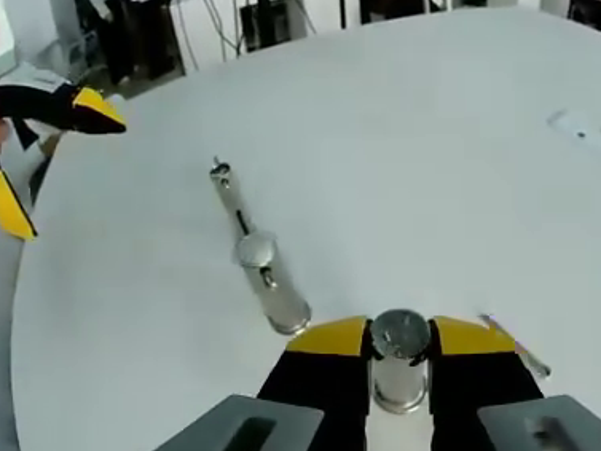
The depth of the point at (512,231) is 19.9 cm.
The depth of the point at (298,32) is 192.9 cm.
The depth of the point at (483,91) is 33.5 cm.
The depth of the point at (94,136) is 42.9 cm.
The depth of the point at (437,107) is 32.3 cm.
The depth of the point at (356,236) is 22.7 cm.
